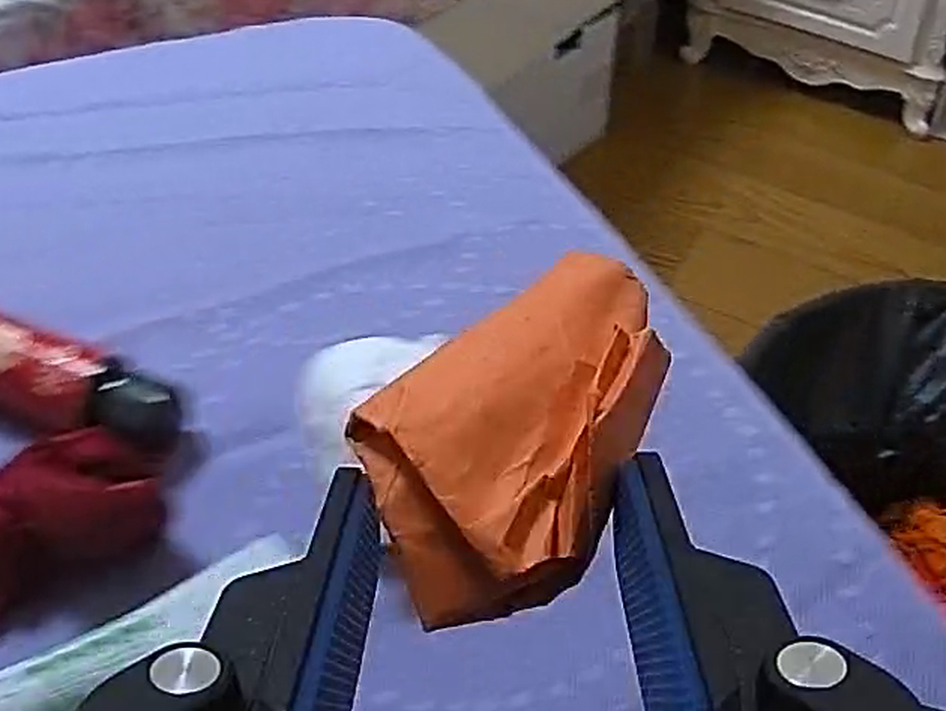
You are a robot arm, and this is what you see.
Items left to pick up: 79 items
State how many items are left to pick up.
There are 79 items left to pick up.
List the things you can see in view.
Gripper, crumpled paper, white item, red items, black-lined bin, purple-covered surface, white furniture, wooden floor
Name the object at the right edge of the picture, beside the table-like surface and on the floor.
It is a bin lined with a black plastic bag.
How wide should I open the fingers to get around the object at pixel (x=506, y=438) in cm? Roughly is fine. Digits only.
3
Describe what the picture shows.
A gripper holds a folded, crumpled piece of orange paper above a purple-covered surface, with red and white items nearby and a black-lined bin to the right.
